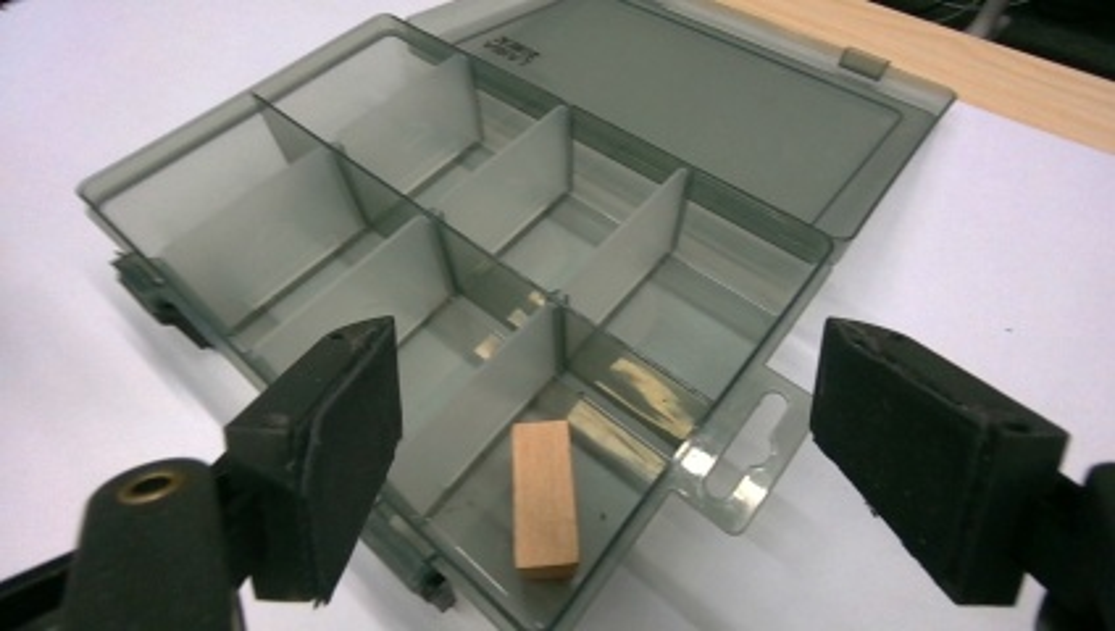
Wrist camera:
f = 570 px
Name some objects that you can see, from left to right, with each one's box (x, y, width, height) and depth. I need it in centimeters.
1. gray plastic compartment box: [82, 0, 870, 628], 21.9 cm
2. wooden block: [510, 421, 69, 157], 14.2 cm

